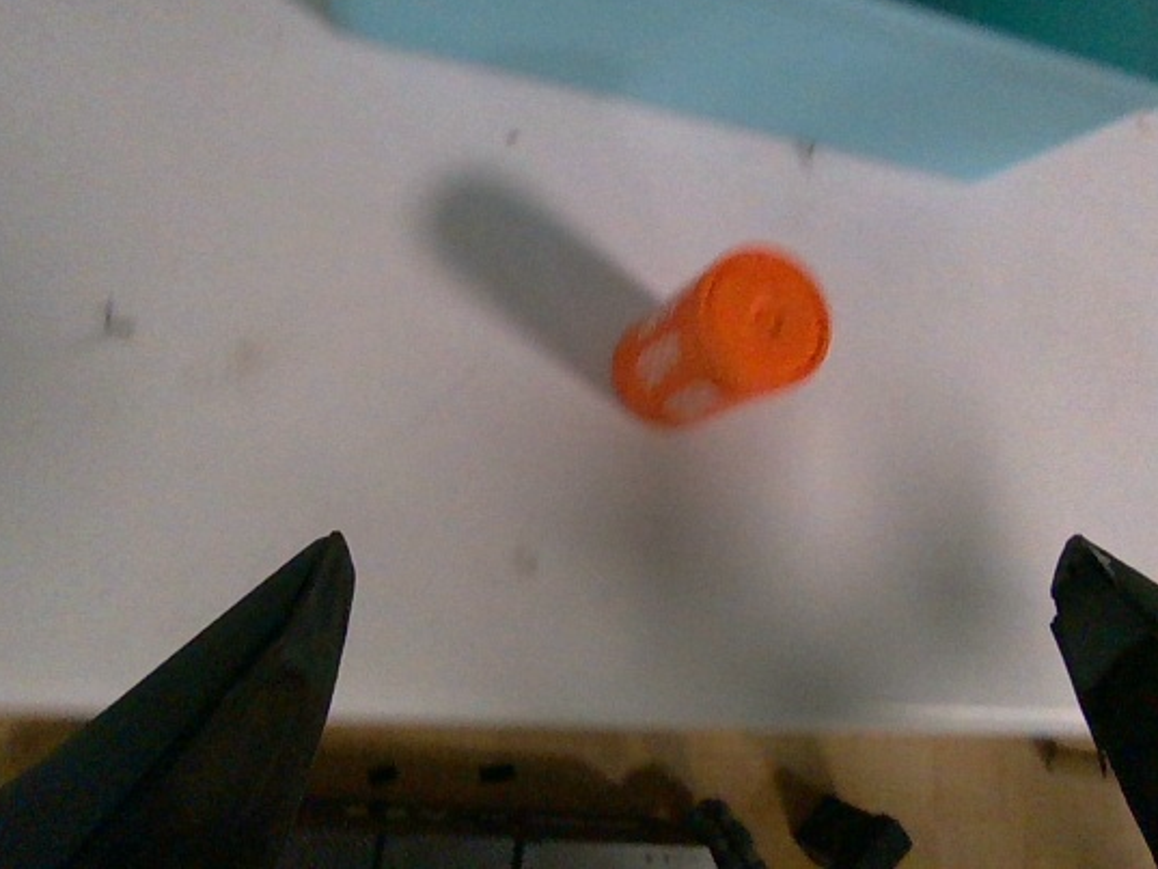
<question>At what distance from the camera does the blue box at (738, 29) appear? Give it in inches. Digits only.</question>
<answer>11.5</answer>
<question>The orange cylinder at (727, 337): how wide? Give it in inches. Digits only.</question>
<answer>1.5</answer>
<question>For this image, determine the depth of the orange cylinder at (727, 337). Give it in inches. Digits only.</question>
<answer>9.8</answer>
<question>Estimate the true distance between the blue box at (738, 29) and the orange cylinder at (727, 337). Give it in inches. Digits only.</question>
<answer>4.5</answer>
